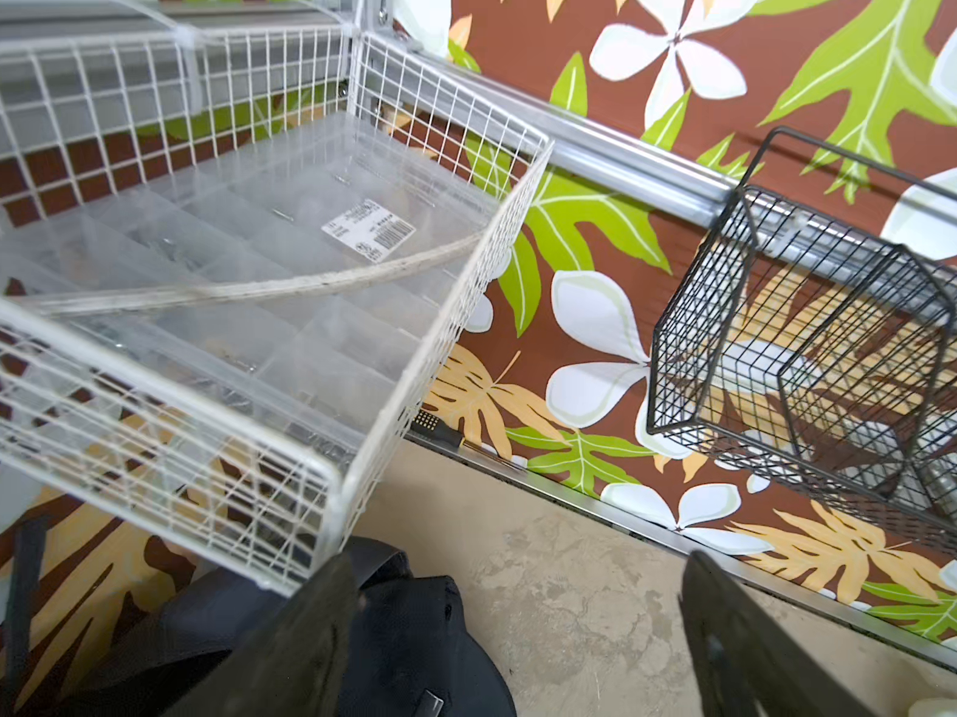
Relative to the jaws, the side-to-side position of the black cap at (435, 644) is 0.067 meters to the left.
Projected onto the approach axis, the distance from the fingertips to the black cap at (435, 644) comes to 0.121 meters.
In the gripper frame, the vertical correction needed to align with the black cap at (435, 644) is 0.245 meters down.
